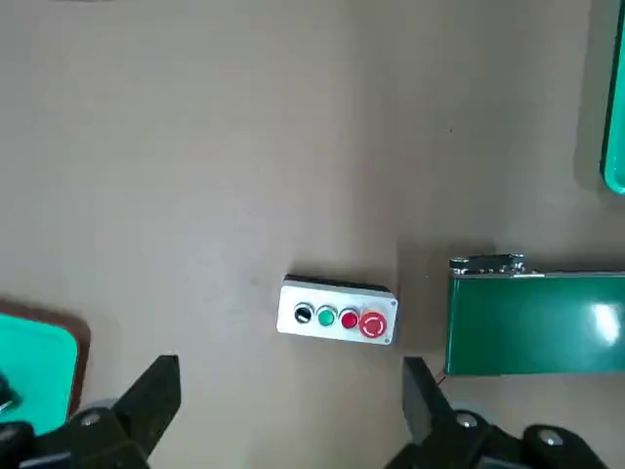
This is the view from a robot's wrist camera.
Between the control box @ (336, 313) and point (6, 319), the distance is 516 millimetres.
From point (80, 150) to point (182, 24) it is 243 millimetres.
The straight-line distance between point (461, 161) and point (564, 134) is 165 millimetres.
